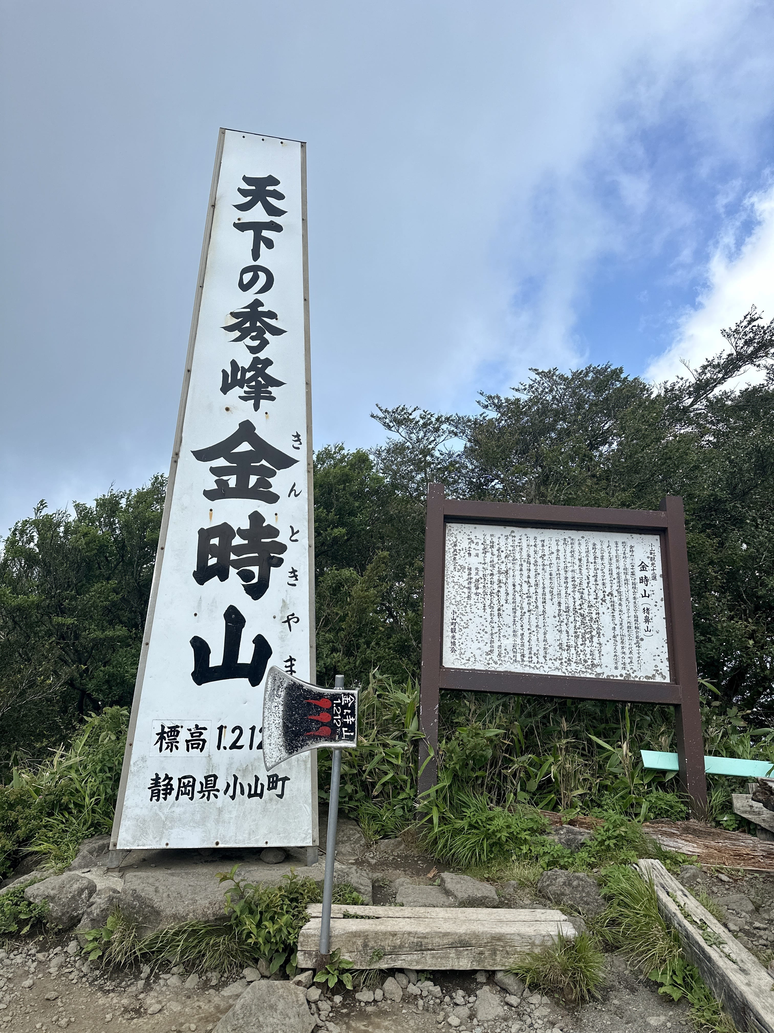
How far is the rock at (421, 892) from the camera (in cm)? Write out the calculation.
Endpoints: (395, 901), (454, 901)
True span ~ 35.6 cm
Apparent span = 454 - 395 = 59 px
Focal length ~ 660 px
Depth = focal length * true span / apparent span = 660 * 35.6 / 59 = 398.2 cm
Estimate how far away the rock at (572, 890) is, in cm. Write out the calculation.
Endpoints: (539, 879), (606, 906)
True span ~ 43.2 cm
Apparent span = sqrt((606 - 539)**2 + (906 - 879)**2) = 72 px
Depth = focal length * true span / apparent span = 660 * 43.2 / 72 = 396.0 cm
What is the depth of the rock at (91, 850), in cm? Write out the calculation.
Endpoints: (67, 869), (109, 836)
True span ~ 37.8 cm
Apparent span = sqrt((109 - 67)**2 + (869 - 836)**2) = 53 px
Depth = focal length * true span / apparent span = 660 * 37.8 / 53 = 470.7 cm
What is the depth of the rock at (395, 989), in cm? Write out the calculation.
Endpoints: (397, 973), (397, 1002)
True span ~ 14.3 cm
Apparent span = 1002 - 973 = 29 px
Depth = focal length * true span / apparent span = 660 * 14.3 / 29 = 325.4 cm
